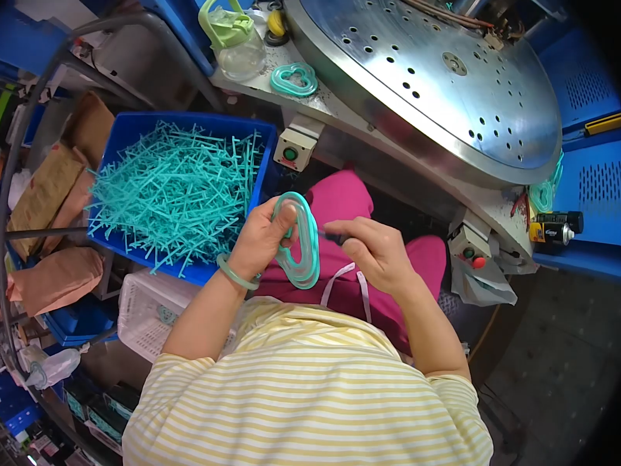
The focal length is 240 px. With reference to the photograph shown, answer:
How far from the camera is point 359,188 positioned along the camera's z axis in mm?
564

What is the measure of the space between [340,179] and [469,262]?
438 millimetres

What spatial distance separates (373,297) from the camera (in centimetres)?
46.1

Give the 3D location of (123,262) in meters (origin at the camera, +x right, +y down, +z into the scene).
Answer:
(-1.441, 0.222, 1.416)

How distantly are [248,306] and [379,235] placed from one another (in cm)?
27.7

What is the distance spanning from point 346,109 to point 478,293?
0.830 m

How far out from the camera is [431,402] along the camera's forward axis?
0.186 metres

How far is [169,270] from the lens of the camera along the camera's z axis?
0.657 m

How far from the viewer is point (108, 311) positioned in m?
1.123

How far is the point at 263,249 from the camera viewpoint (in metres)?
0.310

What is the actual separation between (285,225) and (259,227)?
3.8 centimetres

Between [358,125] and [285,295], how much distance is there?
0.407 meters

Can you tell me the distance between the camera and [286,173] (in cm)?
101.8

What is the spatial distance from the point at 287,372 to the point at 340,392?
6.4 centimetres

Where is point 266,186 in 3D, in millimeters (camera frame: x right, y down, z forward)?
(-171, -185, 923)

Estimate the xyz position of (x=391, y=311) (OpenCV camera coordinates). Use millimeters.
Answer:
(166, 154, 439)

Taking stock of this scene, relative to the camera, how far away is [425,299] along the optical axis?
294 millimetres

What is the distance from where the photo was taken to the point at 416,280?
30.3 cm
